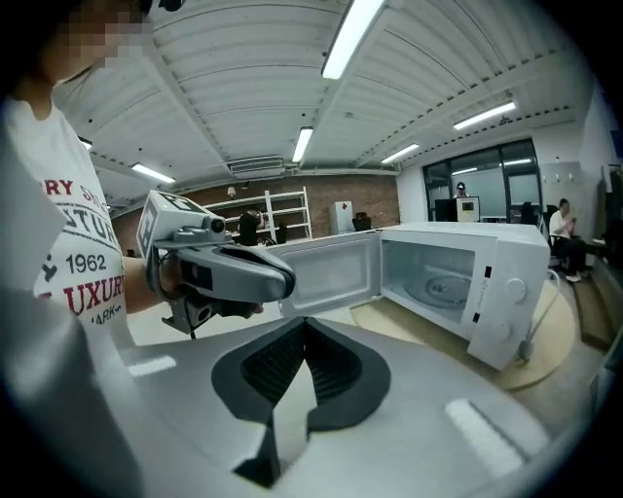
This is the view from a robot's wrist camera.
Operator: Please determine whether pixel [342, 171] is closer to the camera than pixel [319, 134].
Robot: Nope.
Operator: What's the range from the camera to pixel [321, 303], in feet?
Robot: Around 1.6 ft.
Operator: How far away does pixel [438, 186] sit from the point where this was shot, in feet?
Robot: Around 13.2 ft.
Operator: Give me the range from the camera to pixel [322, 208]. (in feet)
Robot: Around 16.2 ft.
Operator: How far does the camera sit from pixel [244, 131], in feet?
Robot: Around 7.7 ft.
